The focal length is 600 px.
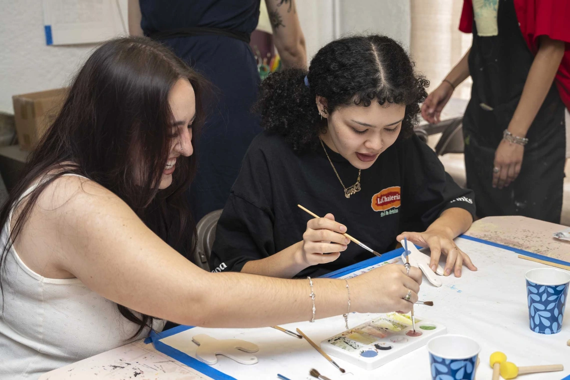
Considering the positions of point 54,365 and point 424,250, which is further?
point 424,250

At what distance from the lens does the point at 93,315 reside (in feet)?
3.78

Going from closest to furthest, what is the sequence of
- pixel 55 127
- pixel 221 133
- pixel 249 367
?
pixel 249 367 → pixel 55 127 → pixel 221 133

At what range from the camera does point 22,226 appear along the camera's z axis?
43.2 inches

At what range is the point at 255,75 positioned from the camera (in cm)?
223

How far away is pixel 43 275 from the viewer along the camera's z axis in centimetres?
111

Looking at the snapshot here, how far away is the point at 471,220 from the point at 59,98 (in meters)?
1.17

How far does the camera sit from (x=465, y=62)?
2607 mm

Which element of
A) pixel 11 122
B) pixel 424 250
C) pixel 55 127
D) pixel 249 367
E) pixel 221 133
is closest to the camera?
pixel 249 367

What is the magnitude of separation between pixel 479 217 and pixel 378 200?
1.14 meters

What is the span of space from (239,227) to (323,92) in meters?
0.42

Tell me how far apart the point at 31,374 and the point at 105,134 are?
0.49 metres

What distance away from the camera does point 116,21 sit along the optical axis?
3252 mm

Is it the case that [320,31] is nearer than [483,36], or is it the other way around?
[483,36]

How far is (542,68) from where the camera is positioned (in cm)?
221

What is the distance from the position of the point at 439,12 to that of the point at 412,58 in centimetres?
184

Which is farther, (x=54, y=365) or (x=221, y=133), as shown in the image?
(x=221, y=133)

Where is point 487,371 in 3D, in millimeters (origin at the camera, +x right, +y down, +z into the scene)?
(336, 301, 991)

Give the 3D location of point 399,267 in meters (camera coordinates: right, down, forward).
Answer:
(0.22, 0.15, 1.15)

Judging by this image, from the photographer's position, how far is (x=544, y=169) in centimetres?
244

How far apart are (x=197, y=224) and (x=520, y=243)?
901 millimetres

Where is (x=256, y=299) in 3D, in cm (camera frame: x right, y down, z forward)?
(-5, 19, 105)

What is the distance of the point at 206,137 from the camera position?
2.14 meters
